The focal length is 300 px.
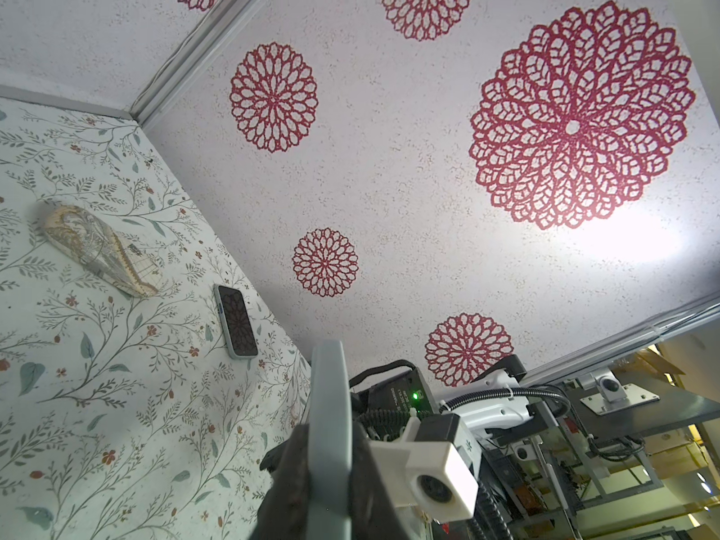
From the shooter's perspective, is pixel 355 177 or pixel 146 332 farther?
pixel 355 177

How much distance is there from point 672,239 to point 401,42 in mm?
676

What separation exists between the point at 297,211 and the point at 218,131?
9.96 inches

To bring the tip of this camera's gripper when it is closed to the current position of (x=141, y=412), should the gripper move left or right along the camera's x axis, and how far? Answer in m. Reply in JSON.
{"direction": "left", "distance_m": 0.263}

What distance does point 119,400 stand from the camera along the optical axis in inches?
13.29

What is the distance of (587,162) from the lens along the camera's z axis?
65.7 cm

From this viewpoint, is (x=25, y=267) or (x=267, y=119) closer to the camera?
(x=25, y=267)

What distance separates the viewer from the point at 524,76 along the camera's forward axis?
2.025 ft

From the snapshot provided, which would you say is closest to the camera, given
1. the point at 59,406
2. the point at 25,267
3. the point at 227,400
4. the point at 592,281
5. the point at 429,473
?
the point at 429,473

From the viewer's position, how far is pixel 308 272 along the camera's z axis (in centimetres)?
77.0

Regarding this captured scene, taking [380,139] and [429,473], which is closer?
[429,473]

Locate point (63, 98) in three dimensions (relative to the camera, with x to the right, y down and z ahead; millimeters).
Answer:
(-539, -293, 497)

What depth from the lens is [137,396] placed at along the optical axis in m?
0.36

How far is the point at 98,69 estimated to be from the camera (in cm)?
52.1

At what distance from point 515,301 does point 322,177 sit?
0.53m

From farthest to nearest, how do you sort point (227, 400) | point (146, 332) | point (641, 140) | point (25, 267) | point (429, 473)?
point (641, 140)
point (227, 400)
point (146, 332)
point (25, 267)
point (429, 473)

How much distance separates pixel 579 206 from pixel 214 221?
33.03 inches

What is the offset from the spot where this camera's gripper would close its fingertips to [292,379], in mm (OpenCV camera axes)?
(-143, 176, 563)

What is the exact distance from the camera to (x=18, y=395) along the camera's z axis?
26.3 centimetres

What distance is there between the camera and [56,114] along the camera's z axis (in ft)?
1.47

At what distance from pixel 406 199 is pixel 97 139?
0.61 m

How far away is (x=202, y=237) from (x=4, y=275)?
33.9 centimetres

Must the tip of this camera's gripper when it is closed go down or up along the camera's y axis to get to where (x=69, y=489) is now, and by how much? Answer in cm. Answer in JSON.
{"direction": "down", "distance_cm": 14.8}

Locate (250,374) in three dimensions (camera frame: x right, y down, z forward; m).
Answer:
(-0.208, 0.184, 0.552)

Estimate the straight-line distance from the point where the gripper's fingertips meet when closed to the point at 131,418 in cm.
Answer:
38.1

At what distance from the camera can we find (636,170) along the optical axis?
657 mm

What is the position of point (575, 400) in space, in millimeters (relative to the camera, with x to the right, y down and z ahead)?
(495, 283, 757)
